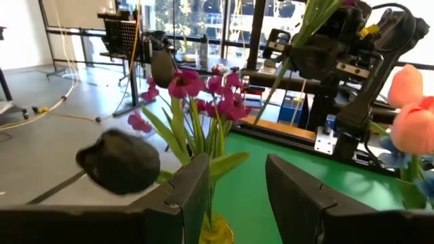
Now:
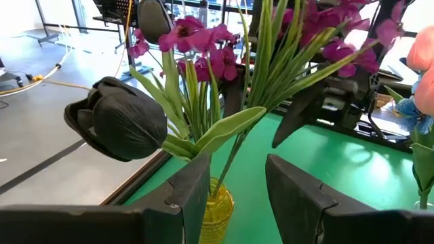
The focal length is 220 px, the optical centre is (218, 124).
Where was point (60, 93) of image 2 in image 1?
[63, 125]
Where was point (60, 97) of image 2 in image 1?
[64, 128]
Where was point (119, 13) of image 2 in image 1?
[124, 49]
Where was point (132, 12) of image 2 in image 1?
[137, 48]
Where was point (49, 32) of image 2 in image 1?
[58, 67]
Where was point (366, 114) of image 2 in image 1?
[362, 144]
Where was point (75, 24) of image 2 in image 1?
[82, 59]
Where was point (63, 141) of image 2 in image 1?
[63, 172]
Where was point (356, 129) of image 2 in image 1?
[354, 158]
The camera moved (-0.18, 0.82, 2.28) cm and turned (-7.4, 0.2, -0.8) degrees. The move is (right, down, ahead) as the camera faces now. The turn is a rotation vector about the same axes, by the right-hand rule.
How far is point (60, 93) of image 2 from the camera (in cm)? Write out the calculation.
Same point in image 1: (63, 125)
Lens distortion: small
With the camera's turn undone = (63, 125) rotated by (7.4, -0.2, 0.8) degrees = (61, 94)
Shift in x = 61 - 60 = 1 px, too small to triangulate
Depth by eye: about 253.1 cm
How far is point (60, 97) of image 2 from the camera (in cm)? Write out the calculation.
Same point in image 1: (64, 128)
Lens distortion: small
With the camera's turn undone = (64, 128) rotated by (7.4, -0.2, 0.8) degrees = (62, 97)
Shift in x = 62 - 60 = 2 px, too small to triangulate
Depth by eye: about 247.4 cm
